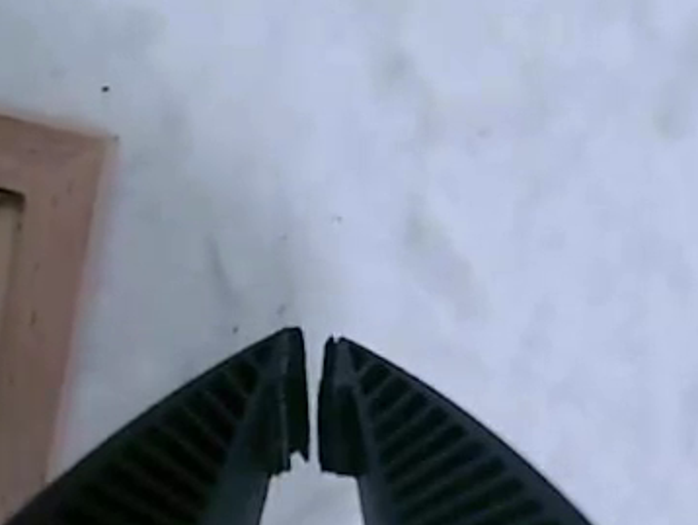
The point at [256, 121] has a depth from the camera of 12.7 cm.
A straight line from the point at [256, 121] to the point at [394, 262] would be 2.9 cm long.
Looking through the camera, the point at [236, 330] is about 13.6 cm away.
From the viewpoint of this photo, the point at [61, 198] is 12.2 cm away.
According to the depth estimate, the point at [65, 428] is 13.7 cm from the camera.
